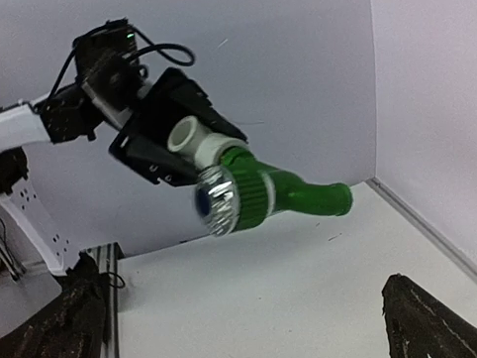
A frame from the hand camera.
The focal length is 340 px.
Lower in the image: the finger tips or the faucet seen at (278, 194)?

the finger tips

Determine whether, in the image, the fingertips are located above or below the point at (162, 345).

above

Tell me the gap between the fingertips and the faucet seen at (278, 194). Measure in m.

0.09 m

